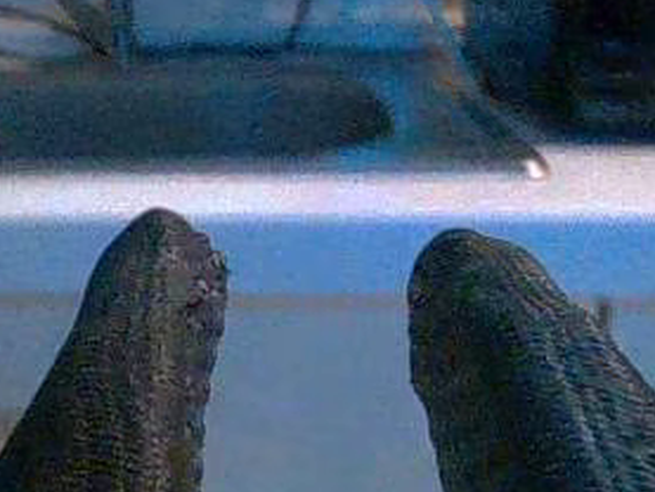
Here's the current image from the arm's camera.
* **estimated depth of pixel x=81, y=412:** 6.9 cm.
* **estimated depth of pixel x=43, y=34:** 81.8 cm.
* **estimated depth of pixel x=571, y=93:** 49.5 cm.
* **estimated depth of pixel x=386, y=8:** 82.0 cm.
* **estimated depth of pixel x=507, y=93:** 59.6 cm.
